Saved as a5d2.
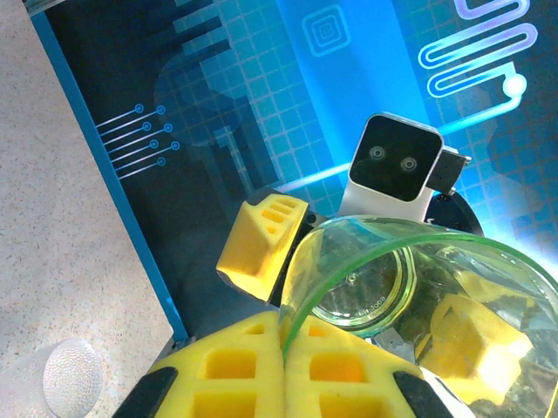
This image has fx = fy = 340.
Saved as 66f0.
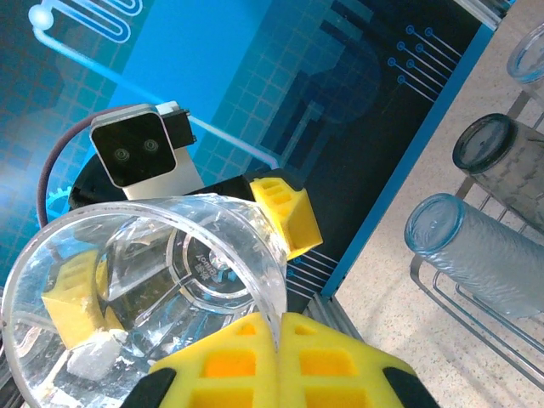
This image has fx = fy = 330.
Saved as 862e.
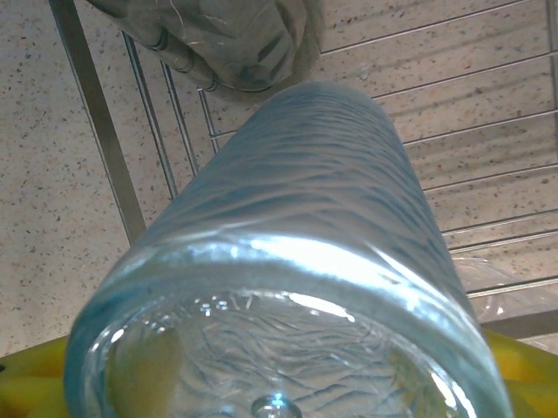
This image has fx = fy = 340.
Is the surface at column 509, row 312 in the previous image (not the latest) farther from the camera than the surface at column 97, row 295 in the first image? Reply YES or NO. NO.
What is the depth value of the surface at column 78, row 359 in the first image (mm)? 329mm.
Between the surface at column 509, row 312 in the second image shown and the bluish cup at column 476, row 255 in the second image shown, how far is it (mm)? 101mm.
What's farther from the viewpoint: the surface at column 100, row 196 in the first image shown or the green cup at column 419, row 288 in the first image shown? The surface at column 100, row 196 in the first image shown.
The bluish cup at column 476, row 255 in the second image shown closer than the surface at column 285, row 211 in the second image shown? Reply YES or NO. NO.
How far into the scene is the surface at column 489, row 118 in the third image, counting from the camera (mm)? 213mm.
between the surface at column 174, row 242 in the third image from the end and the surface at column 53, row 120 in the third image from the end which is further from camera The surface at column 174, row 242 in the third image from the end.
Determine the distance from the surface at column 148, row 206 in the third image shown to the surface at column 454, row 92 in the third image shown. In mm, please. 220mm.
